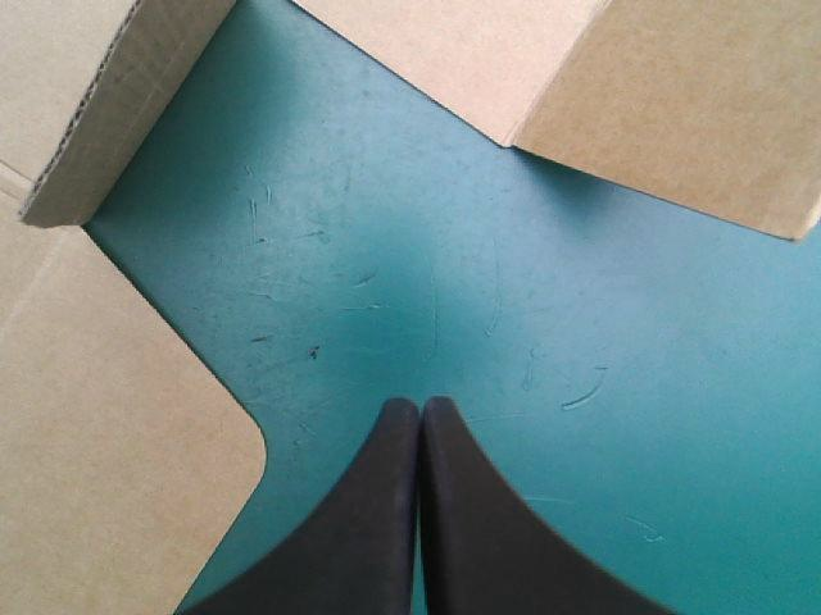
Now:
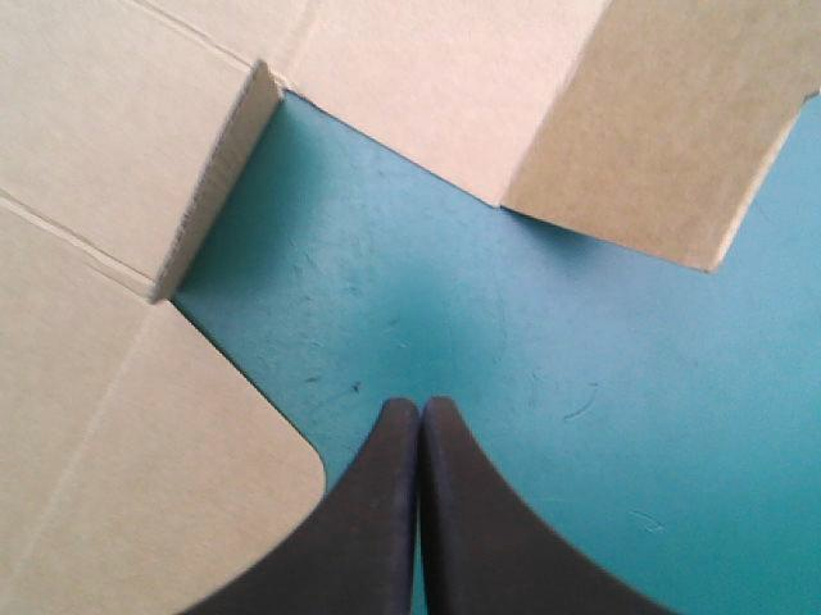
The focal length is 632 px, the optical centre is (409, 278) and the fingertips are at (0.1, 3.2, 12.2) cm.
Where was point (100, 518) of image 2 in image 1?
out of view
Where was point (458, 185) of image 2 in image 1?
[462, 116]
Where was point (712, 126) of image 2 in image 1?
[808, 55]
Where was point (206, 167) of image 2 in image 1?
[115, 35]
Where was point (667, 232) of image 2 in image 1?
[738, 187]
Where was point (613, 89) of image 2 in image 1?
[670, 7]
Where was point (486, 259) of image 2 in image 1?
[488, 210]
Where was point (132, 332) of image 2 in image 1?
[33, 264]
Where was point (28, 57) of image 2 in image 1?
out of view
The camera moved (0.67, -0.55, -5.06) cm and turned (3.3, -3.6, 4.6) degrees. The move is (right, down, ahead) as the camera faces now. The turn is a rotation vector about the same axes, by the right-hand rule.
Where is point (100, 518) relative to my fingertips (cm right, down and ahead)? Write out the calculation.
In image 1: out of view, so can't triangulate
Estimated depth ~ 27.0 cm
Right of the camera ~ -13.0 cm
Down from the camera ~ 10.2 cm
From the fingertips = (right, down, depth) - fingertips = (-13.0, 10.2, 27.0) - (0.1, 3.2, 12.2) = (-13.1, 7.0, 14.8) cm
Would the fingertips close on that exact spot? no
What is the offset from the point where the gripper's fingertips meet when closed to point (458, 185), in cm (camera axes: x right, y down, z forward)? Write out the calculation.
In image 1: (462, 116)
Lens distortion: small
With the camera's turn undone = (462, 116) rotated by (-3.3, 3.6, -4.6) degrees = (490, 148)
Disparity in y = 148 - 185 = -37 px
Pixels from centre = 148 - 278 = -130 px
Depth = (focal length * move down - pixels from centre * move ahead) / disparity = (632 * (-0.55) - (-130) * (-5.06)) / (-37) = (-347.6 - 657.8) / (-37) = -1005.4 / (-37) = 27.2 cm
Right of the camera = (x - centre x) * depth / focal length = (458 - 409) * 27.2 / 632 = 2.1 cm
Down from the camera = (y - centre y) * depth / focal length = (185 - 278) * 27.2 / 632 = -4.0 cm
From the fingertips = (right, down, depth) - fingertips = (2.1, -4.0, 27.2) - (0.1, 3.2, 12.2) = (2.0, -7.2, 15.0) cm
Would the fingertips close on that exact spot? no
